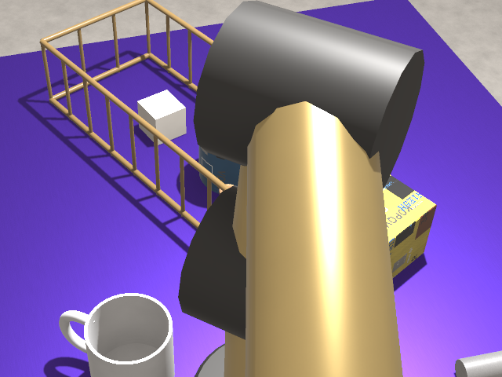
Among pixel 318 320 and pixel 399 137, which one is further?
pixel 399 137

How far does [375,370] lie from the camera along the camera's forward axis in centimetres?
40.3

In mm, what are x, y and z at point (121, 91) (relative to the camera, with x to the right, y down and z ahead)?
(-175, -131, 1119)

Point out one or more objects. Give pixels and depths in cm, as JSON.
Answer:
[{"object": "cube", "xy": [163, 115], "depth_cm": 101.7}]

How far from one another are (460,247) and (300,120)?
1.658 feet

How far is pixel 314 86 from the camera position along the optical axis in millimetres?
493

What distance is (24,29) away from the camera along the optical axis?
2.58 m

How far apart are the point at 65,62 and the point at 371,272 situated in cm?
66.2

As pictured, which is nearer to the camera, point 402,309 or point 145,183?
point 402,309

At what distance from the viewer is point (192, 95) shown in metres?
1.12

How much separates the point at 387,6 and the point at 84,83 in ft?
1.79

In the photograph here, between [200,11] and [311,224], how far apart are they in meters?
2.34

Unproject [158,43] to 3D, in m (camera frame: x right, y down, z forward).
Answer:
(-0.135, -0.211, 1.205)

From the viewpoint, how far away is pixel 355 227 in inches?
17.64

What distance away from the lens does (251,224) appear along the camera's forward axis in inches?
18.85

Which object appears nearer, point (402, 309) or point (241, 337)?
point (241, 337)

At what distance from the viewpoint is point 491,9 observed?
9.108ft

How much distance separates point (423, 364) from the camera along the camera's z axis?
820 mm
